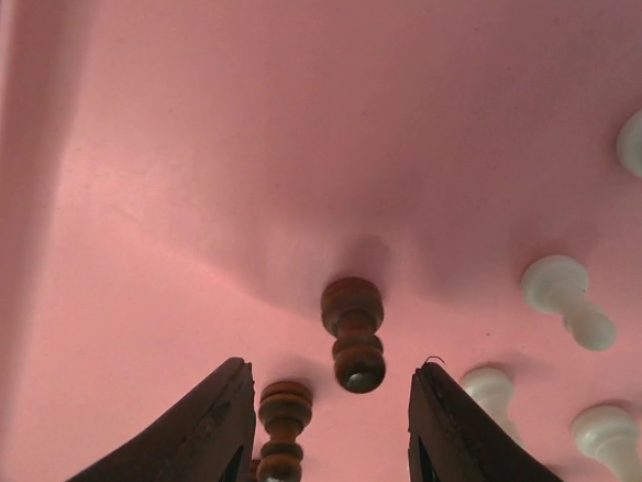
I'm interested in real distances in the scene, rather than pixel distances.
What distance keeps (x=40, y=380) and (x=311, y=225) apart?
9.4 centimetres

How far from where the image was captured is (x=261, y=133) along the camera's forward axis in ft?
0.299

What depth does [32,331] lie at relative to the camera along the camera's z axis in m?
0.117

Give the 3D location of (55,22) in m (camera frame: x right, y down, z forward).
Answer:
(-0.048, -0.040, 0.078)

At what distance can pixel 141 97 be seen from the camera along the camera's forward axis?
87 mm

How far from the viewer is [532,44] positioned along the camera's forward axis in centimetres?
8.2

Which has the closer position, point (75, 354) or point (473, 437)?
point (473, 437)

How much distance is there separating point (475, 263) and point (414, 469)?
49mm

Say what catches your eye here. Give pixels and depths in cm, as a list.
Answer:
- pink rectangular plastic tray (145, 134): 9.1 cm

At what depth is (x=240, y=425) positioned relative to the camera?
0.086 metres

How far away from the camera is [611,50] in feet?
0.270

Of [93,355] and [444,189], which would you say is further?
[93,355]

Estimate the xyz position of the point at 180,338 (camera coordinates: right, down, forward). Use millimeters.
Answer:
(-38, 27, 119)

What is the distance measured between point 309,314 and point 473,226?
0.155 feet

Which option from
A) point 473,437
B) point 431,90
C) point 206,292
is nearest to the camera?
point 473,437

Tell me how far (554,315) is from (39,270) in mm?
134

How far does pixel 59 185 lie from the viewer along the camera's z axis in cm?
9.6

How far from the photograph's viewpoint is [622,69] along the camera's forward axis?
0.276 ft
